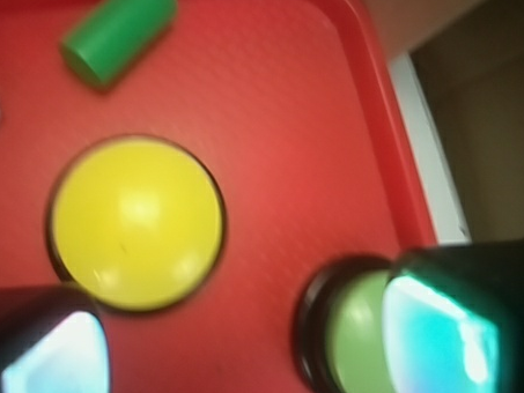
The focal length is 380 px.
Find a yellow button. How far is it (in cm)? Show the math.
Position in the image: (135, 214)
Opposite edges: (69, 168), (205, 274)
Apparent size = √((205 − 69)² + (274 − 168)²) = 172 px
True size ≈ 7.2 cm
Depth = focal length × true size ÷ apparent size = 380 × 7.2 ÷ 172 = 15.9 cm
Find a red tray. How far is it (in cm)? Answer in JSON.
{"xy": [266, 79], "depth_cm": 22.5}
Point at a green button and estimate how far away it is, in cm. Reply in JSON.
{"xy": [356, 358], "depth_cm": 17.7}
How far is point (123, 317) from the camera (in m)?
0.18
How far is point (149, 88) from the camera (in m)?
0.20
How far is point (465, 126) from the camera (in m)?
0.26
